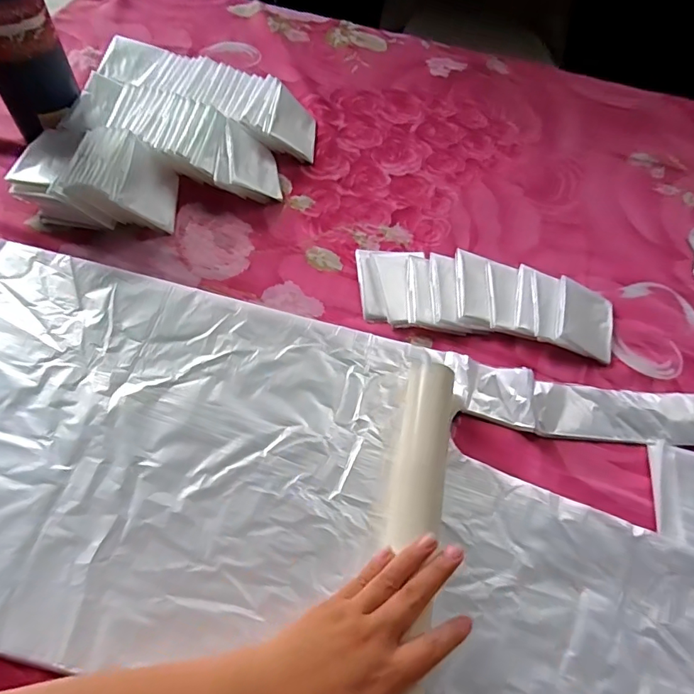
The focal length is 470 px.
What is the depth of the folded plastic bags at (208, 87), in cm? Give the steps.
Edge pixels: (110, 41), (315, 132)
True size ≈ 28.1 cm
Size in the image = √((315 − 110)² + (132 − 41)²) = 224 px
Depth = focal length × true size / size in the image = 470 × 28.1 / 224 = 59.0 cm
